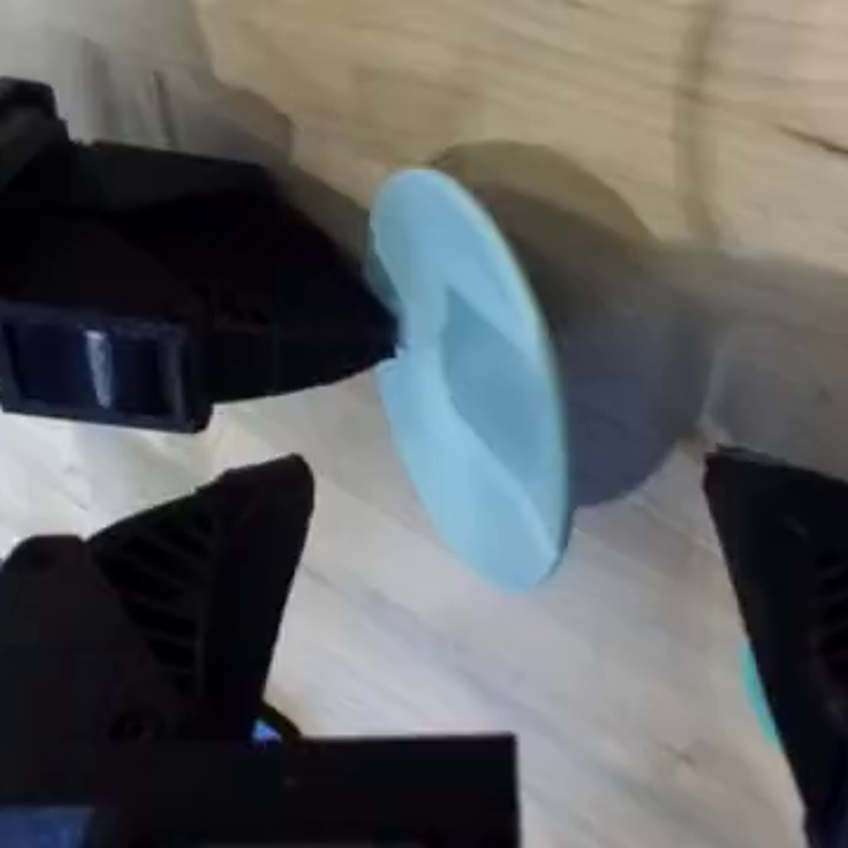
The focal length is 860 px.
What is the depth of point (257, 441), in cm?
35.5
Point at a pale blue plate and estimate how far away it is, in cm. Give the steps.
Location: (469, 385)
Opposite edges: (431, 173), (506, 588)
Size in the image = √((506 - 431)² + (588 - 173)²) = 422 px
Actual size ≈ 11.2 cm
Distance from the camera = focal length · actual size / size in the image = 860 · 11.2 / 422 = 22.8 cm
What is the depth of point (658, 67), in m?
0.191
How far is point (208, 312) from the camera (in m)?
0.223
